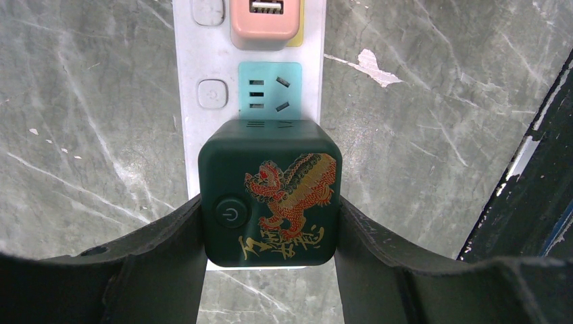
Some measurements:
Quick one: tapping the orange dragon at pixel (295, 189) to move it nearer the power strip at pixel (209, 57). right or left side, as seen in the image?
right
Split the photo with one vertical cut so the power strip at pixel (209, 57) and the orange dragon at pixel (295, 189) land in different parts: is the power strip at pixel (209, 57) in the left or right part?
left
